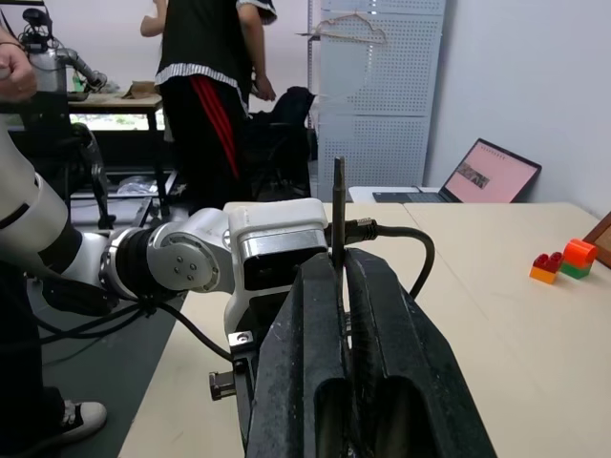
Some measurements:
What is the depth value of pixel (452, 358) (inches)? ~2.6 inches
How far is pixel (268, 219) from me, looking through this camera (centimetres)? ~18.3 centimetres
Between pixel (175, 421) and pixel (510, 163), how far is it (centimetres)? ~105.5 centimetres
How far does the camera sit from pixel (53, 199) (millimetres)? ~322 millimetres
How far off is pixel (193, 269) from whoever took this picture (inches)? ~12.0 inches
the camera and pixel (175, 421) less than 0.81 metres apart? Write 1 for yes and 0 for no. 1
